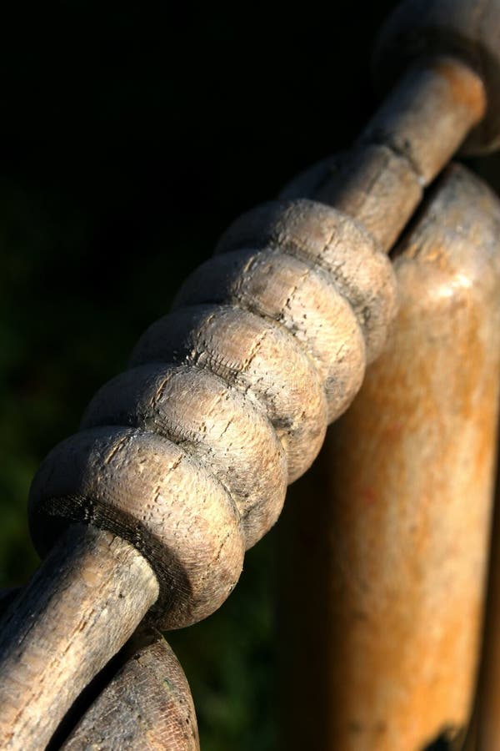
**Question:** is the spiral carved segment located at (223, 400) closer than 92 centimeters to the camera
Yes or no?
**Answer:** yes

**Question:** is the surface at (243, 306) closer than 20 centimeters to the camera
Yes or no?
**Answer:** no

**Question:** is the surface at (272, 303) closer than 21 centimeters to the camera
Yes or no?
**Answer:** no

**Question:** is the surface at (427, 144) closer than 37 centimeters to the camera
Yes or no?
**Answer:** no

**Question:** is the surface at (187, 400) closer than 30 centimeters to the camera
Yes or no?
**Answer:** no

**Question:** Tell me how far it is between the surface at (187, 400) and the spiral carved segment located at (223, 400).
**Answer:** I get 0.008 meters.

